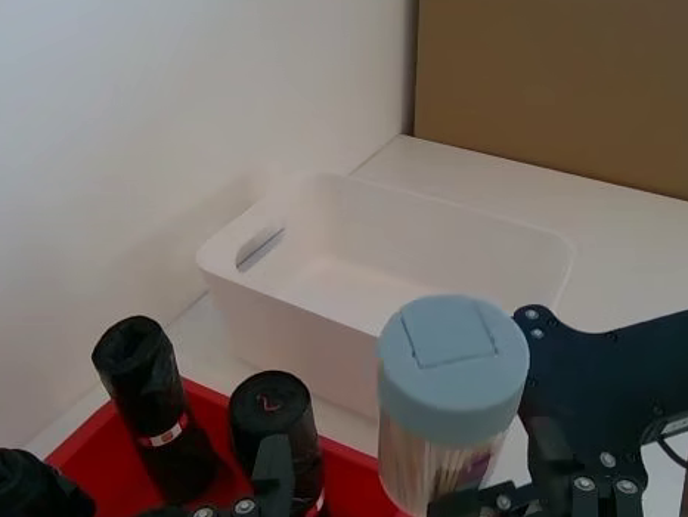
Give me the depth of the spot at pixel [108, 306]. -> 21.4 inches
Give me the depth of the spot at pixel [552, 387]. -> 8.9 inches
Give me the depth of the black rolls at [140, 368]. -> 14.0 inches
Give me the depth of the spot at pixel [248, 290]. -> 18.9 inches
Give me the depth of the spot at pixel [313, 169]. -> 30.8 inches
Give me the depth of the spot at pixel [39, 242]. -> 18.4 inches
